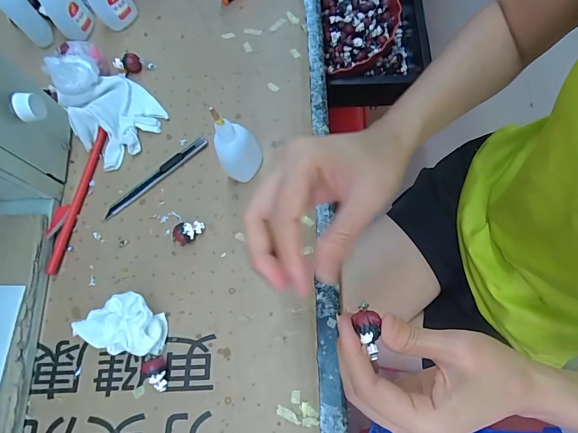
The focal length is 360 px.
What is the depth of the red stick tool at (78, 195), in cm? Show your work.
Edges: (103, 129), (49, 276)
Actual size across the line of sight ≈ 16.3 cm
Size in pixels = √((103 − 49)² + (276 − 129)²) = 157 px
Depth = focal length × actual size / size in pixels = 360 × 16.3 / 157 = 37.4 cm
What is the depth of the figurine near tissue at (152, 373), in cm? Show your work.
Edges: (159, 355), (159, 392)
Actual size across the line of sight ≈ 3.3 cm
Size in pixels = 392 − 355 = 37 px
Depth = focal length × actual size / size in pixels = 360 × 3.3 / 37 = 32.1 cm
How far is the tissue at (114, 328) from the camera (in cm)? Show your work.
Edges: (71, 324), (168, 324)
Actual size across the line of sight ≈ 8.9 cm
Size in pixels = 168 − 71 = 97 px
Depth = focal length × actual size / size in pixels = 360 × 8.9 / 97 = 33.0 cm
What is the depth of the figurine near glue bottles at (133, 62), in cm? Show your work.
Edges: (112, 62), (154, 68)
Actual size across the line of sight ≈ 5.0 cm
Size in pixels = √((154 − 112)² + (68 − 62)²) = 42 px
Depth = focal length × actual size / size in pixels = 360 × 5.0 / 42 = 42.9 cm
